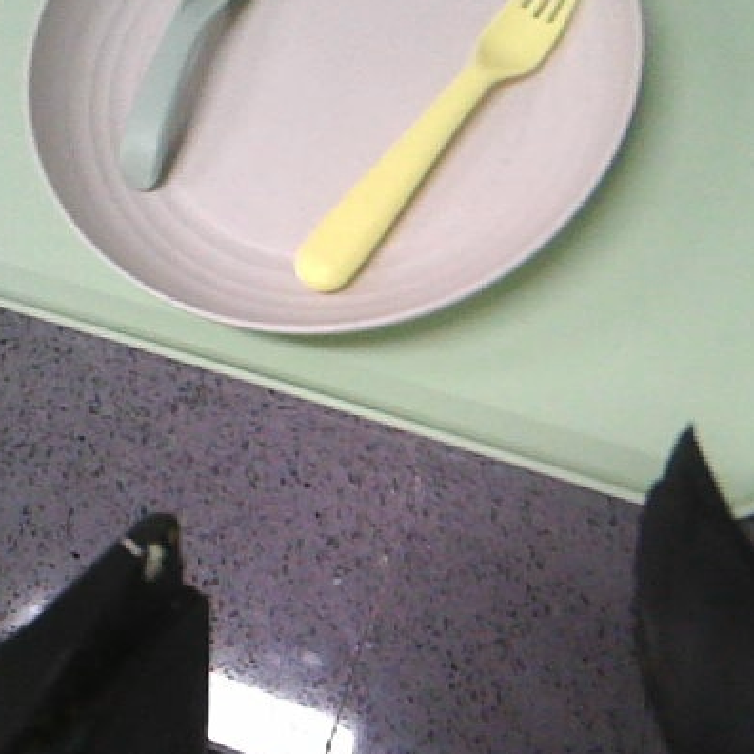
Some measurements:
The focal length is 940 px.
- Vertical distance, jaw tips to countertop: 7.6 inches
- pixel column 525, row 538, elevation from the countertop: 0.0 inches
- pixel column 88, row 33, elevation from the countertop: 0.6 inches
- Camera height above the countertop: 12.3 inches
